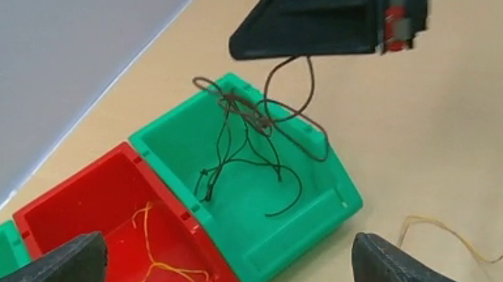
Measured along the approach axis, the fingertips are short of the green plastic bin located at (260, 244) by 13.2 centimeters.
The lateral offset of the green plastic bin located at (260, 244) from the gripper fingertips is 1.6 centimeters to the right.
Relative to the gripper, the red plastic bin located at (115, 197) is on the left.
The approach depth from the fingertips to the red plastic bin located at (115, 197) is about 21.5 centimeters.
